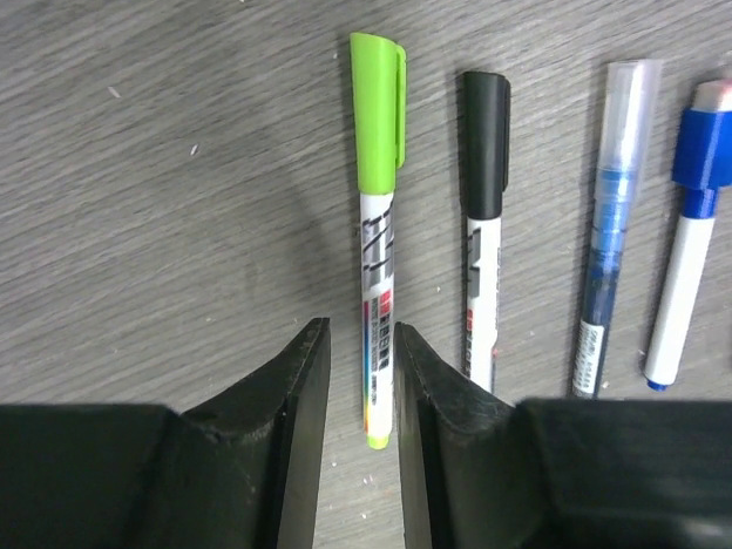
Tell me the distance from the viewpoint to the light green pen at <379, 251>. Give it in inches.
around 5.6 in
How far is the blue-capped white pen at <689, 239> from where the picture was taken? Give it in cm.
around 14.8 cm
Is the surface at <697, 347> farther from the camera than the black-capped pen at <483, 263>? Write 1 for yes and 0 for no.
1
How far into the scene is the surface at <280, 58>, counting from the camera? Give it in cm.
around 12.4 cm
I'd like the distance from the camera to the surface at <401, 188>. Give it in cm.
around 14.2 cm
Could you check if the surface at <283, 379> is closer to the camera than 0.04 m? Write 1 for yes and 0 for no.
0
